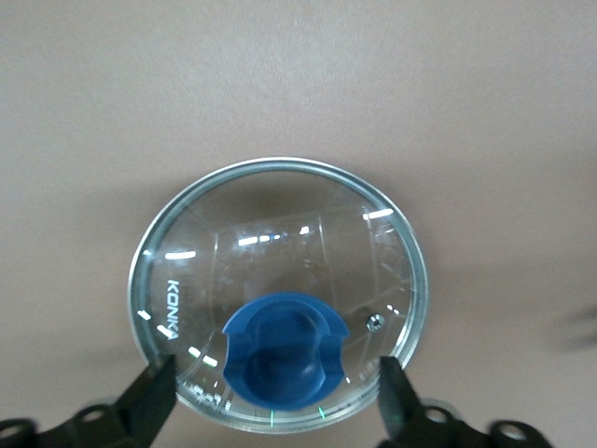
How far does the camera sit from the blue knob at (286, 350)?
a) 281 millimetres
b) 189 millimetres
b)
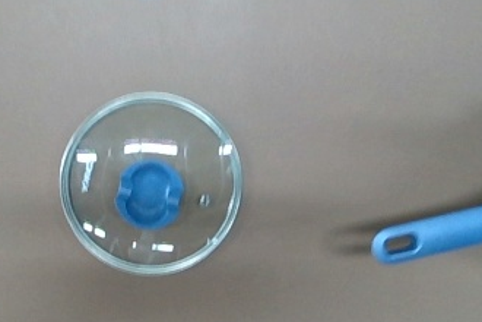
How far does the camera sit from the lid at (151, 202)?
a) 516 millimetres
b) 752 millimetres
a)
